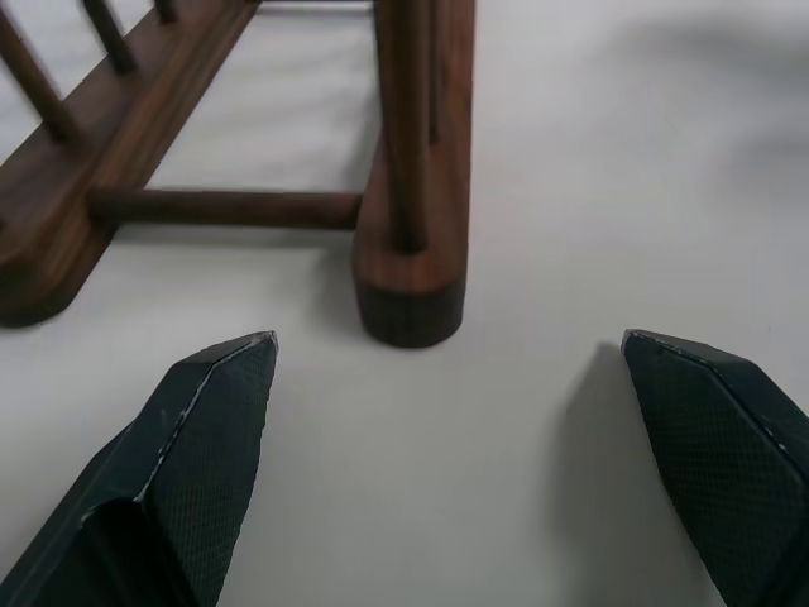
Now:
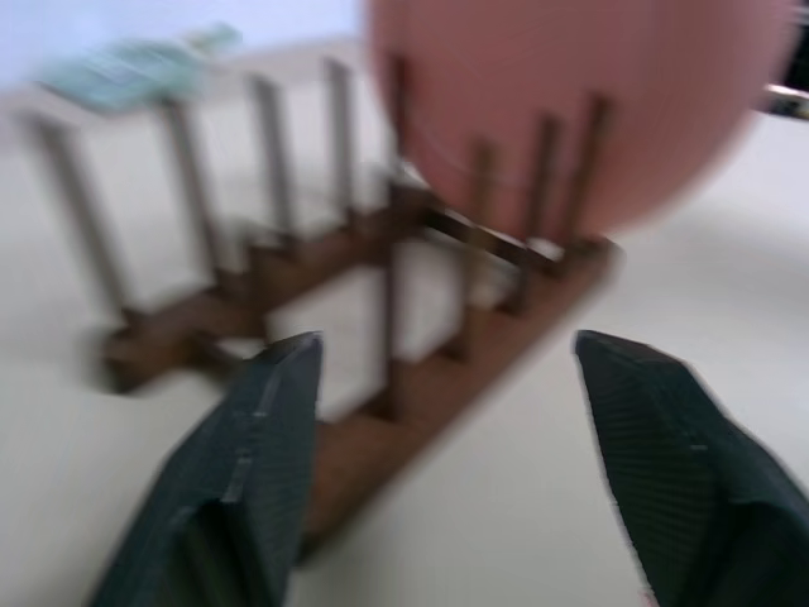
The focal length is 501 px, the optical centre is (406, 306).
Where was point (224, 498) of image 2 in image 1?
on the gripper
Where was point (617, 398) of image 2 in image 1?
on the gripper
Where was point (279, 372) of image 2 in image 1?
on the gripper
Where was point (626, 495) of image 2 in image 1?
on the gripper
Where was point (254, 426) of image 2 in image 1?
on the gripper
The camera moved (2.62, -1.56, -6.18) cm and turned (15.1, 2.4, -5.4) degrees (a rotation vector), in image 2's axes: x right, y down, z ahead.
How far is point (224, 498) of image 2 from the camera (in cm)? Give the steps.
Same point in image 1: it moves with the camera, so can't triangulate
Depth by eye ≈ 5.9 cm
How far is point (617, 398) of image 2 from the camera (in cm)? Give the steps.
Same point in image 1: it moves with the camera, so can't triangulate
Depth by eye ≈ 8.4 cm
